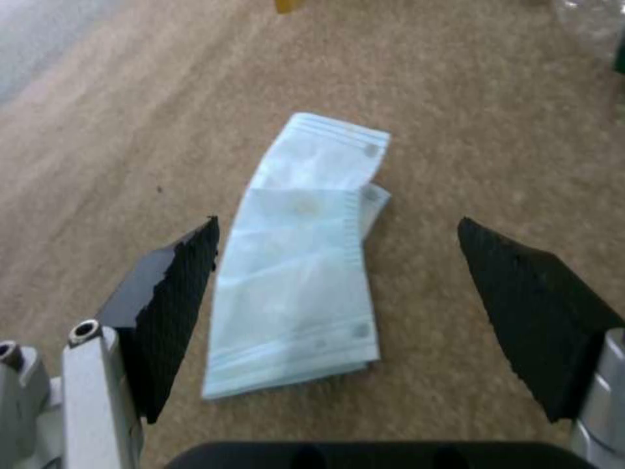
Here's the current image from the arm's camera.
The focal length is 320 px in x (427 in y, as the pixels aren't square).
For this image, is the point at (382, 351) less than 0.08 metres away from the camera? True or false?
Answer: False
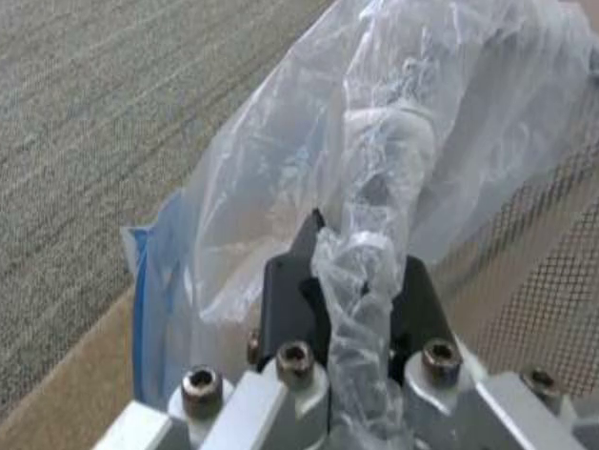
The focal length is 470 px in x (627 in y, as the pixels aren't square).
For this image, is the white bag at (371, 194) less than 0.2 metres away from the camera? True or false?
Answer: True
